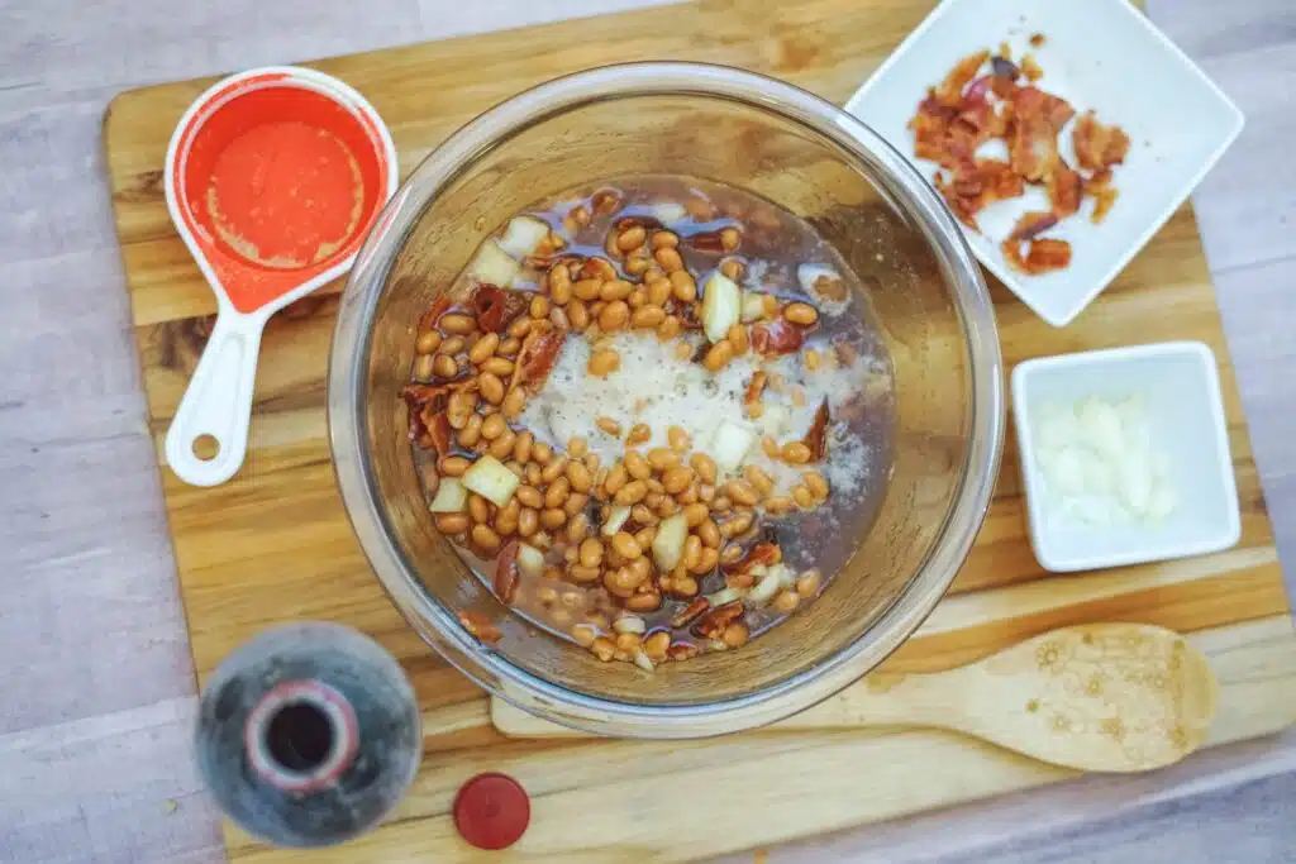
The glass mixing bowl at (x=778, y=172) measures 24.7 centimeters across.
The width of the red measuring cup is 7.4 centimeters.
The width across the dark glass bottle works out to 7.5 centimeters.
Relative to the camera, the small square white bowl at (x=1171, y=438) sits at a depth of 71.6 centimeters.
The small square white bowl at (x=1171, y=438) has a width of 8.4 centimeters.
The small square white bowl at (x=1171, y=438) lies at a distance from the wooden spoon at (x=1030, y=702) of about 11.8 centimeters.
In the real scene, the glass mixing bowl at (x=778, y=172) and the dark glass bottle at (x=308, y=735) are separated by 27.1 centimeters, point to point.
Relative to the camera, the glass mixing bowl at (x=778, y=172) sits at a depth of 68.8 centimeters.
